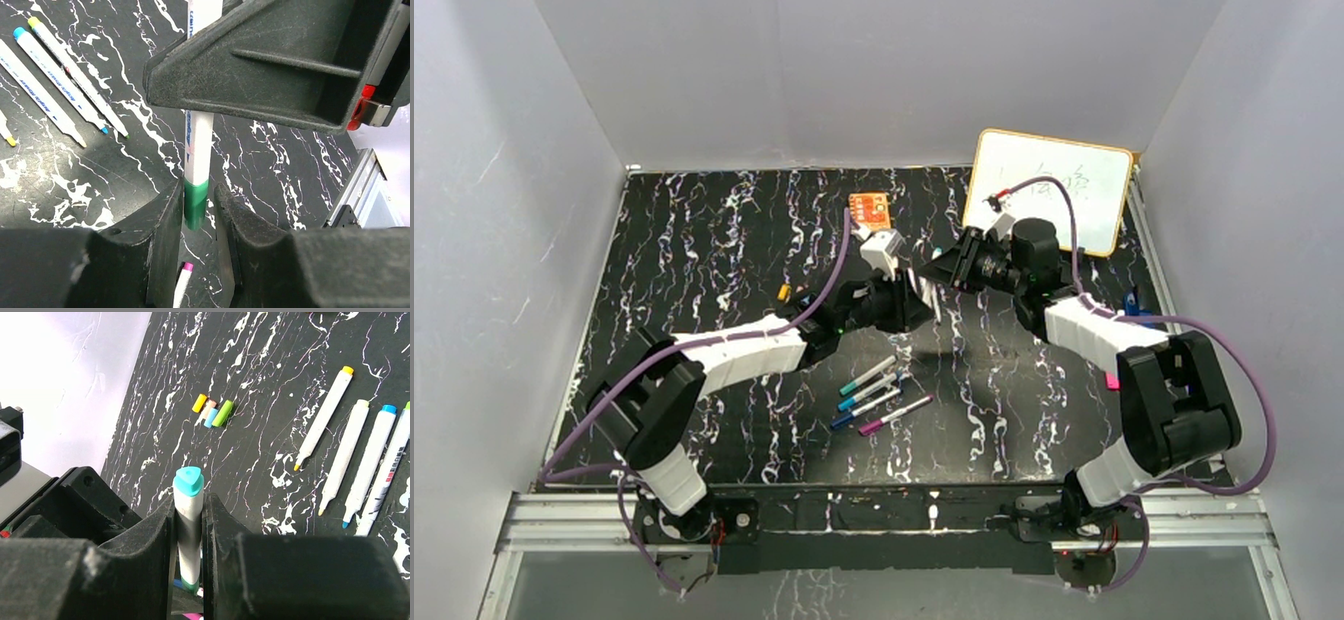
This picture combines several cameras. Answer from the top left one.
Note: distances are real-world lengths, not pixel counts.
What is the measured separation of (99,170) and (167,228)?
0.571 ft

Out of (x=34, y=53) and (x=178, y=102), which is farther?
(x=34, y=53)

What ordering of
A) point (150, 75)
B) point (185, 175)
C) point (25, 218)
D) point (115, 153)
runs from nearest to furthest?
1. point (150, 75)
2. point (185, 175)
3. point (25, 218)
4. point (115, 153)

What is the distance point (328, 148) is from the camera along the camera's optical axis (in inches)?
18.94

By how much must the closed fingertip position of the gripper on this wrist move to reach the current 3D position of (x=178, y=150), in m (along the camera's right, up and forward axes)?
(-0.024, 0.025, 0.139)

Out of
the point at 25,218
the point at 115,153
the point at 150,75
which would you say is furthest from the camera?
the point at 115,153

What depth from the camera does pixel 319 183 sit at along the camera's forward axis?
1.449 ft

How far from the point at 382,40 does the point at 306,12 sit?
1.11 inches

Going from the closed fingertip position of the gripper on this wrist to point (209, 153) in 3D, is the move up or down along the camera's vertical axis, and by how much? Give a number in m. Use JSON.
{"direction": "up", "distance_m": 0.020}

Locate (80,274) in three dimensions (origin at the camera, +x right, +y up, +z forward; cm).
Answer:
(-1.5, -1.5, 3.1)

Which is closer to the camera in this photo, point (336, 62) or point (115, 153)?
point (336, 62)

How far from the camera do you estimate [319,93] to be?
0.351ft

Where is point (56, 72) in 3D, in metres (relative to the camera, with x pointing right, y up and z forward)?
(-0.128, 0.073, 0.220)

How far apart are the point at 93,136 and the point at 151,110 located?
6.9 cm

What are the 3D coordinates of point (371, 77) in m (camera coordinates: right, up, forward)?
(0.067, 0.031, 0.098)

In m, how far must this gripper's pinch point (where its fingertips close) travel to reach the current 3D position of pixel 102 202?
0.124

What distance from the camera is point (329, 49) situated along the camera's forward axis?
0.100m

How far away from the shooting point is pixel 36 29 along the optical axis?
0.218 m

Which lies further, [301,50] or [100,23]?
[100,23]

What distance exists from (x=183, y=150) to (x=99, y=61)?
128 millimetres

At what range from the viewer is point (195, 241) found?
0.923ft

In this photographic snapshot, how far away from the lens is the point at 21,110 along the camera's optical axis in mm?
208

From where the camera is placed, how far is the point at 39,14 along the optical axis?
0.749 ft

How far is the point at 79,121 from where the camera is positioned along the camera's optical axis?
0.232 metres

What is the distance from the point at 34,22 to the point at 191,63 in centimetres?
20.8

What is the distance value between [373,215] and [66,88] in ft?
2.032

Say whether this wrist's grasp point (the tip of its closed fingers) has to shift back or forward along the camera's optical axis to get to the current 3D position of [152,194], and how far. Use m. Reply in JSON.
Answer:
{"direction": "forward", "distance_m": 0.112}
